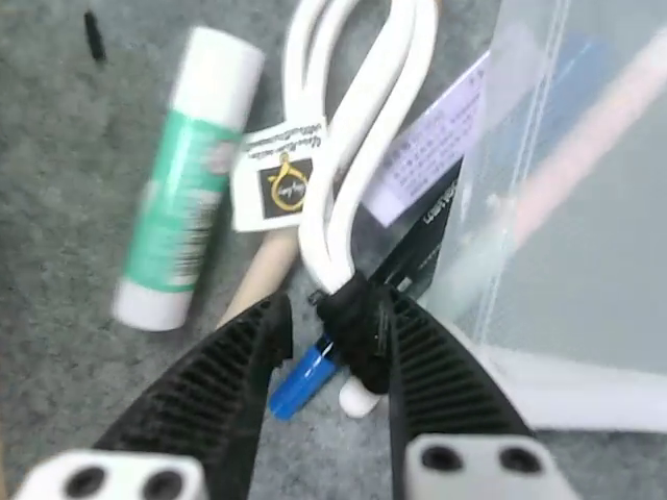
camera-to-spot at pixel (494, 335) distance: 14 centimetres
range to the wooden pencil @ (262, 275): 14 centimetres
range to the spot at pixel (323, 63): 12 centimetres
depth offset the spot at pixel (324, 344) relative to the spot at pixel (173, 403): 5 centimetres
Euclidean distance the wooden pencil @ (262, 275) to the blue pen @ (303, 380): 3 centimetres
